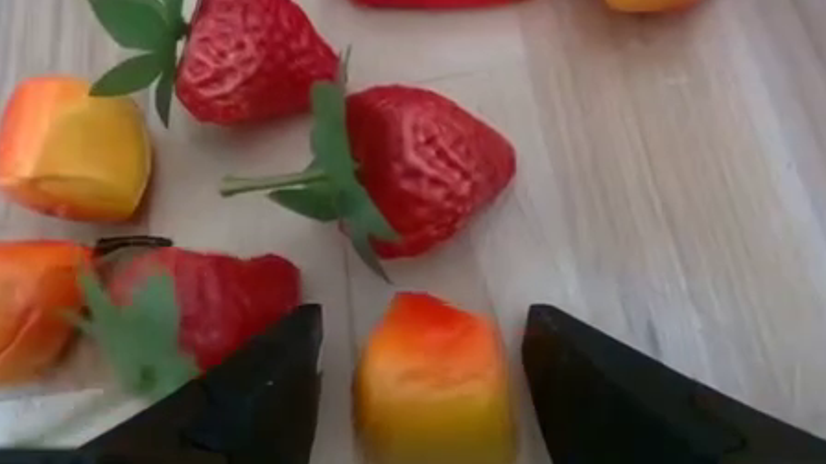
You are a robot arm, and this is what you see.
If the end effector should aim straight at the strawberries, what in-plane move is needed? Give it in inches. You'd go 0.2 inches left and 1.2 inches up.
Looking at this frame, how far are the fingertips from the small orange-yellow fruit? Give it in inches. 0.9 inches away.
